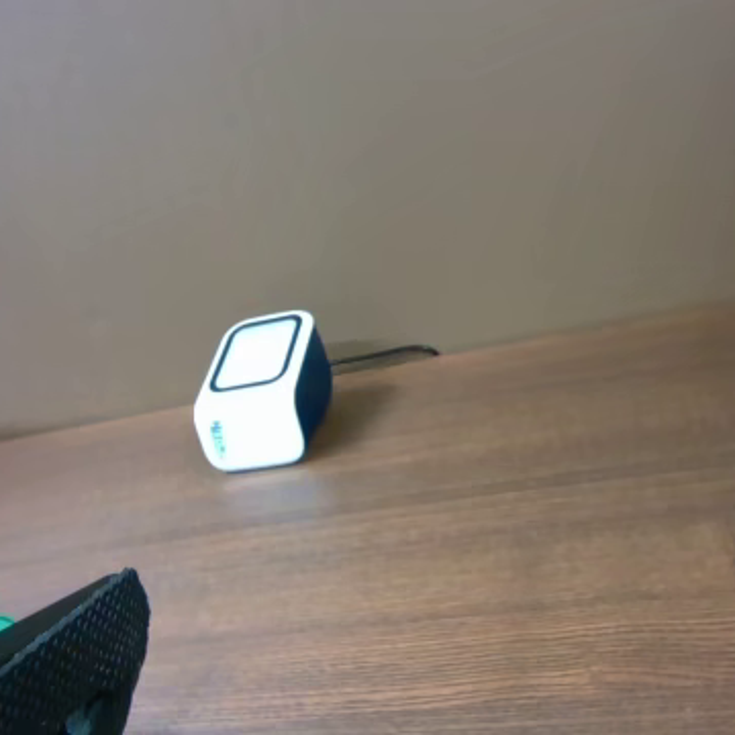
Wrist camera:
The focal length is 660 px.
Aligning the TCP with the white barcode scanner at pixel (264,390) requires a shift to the left.
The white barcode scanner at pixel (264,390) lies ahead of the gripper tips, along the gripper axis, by 15 inches.
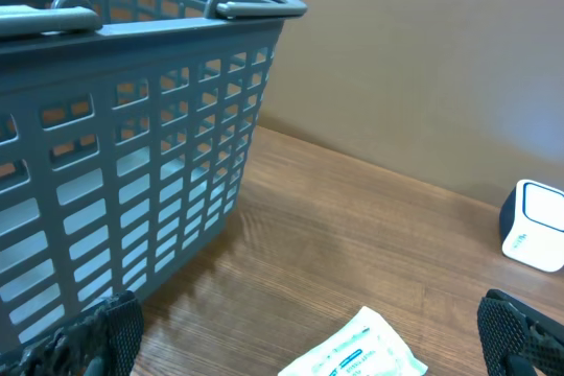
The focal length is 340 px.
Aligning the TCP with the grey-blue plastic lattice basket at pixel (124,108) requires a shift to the left.
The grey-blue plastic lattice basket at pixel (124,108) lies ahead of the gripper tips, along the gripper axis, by 5 inches.
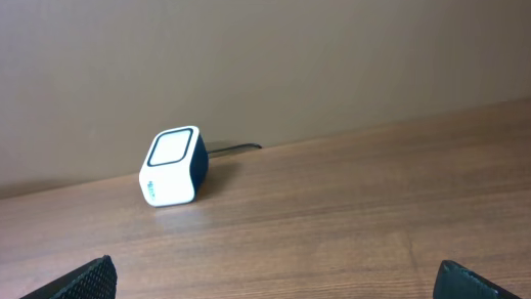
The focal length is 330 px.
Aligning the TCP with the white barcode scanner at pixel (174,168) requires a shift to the left.
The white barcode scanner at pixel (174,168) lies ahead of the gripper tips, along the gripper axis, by 15 inches.
